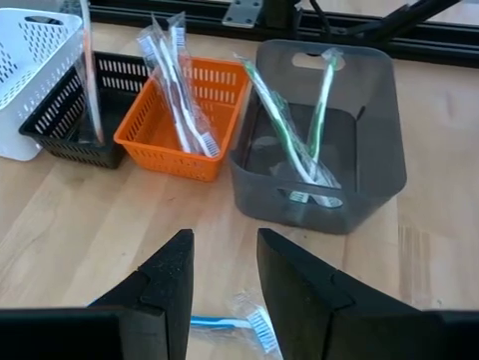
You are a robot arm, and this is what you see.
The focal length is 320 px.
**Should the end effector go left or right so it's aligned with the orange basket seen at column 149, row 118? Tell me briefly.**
From what I can see, left.

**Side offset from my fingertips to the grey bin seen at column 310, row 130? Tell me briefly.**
Estimate: 10.9 centimeters to the right.

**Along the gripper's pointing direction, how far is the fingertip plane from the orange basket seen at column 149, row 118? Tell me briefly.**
About 28.3 centimeters along the axis.

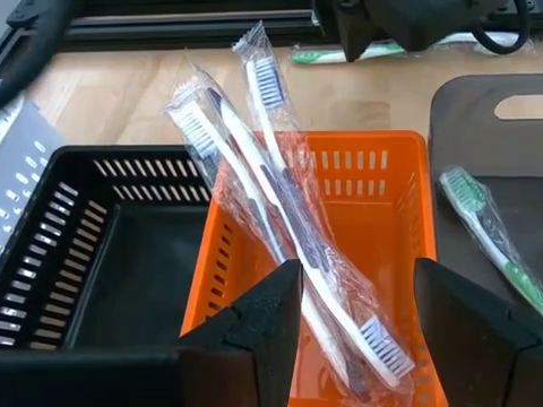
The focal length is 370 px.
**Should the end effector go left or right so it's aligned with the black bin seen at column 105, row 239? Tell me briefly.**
From what I can see, left.

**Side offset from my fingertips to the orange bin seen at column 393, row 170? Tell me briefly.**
Estimate: 3.2 centimeters to the right.

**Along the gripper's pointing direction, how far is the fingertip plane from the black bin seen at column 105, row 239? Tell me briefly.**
About 12.7 centimeters along the axis.

